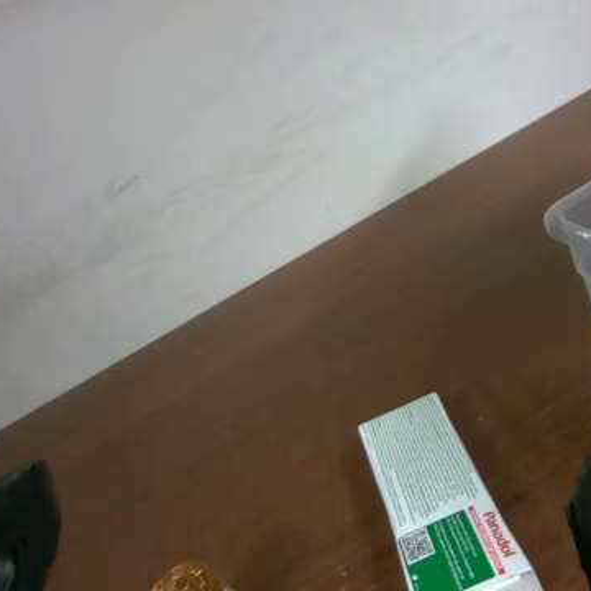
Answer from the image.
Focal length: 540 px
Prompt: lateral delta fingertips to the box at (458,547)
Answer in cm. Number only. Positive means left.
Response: -6.1

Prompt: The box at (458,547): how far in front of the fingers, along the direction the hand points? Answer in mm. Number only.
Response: 88

